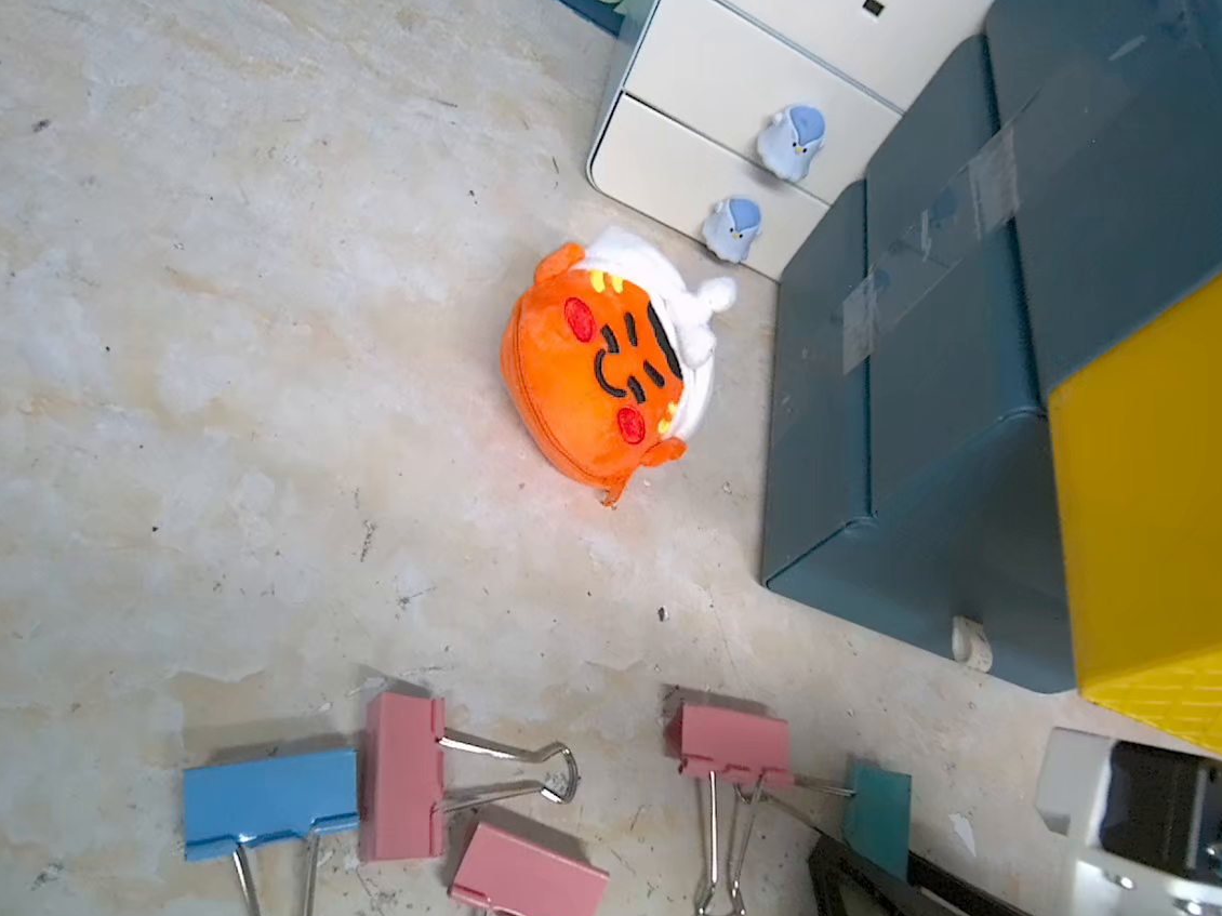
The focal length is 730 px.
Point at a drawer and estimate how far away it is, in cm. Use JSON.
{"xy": [713, 69], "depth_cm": 35.3}
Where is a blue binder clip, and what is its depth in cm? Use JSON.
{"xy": [251, 804], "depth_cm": 22.6}
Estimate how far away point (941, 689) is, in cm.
37.3
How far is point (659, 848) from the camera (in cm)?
28.5
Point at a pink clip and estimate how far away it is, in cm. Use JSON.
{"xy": [518, 880], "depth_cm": 24.9}
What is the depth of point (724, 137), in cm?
37.9
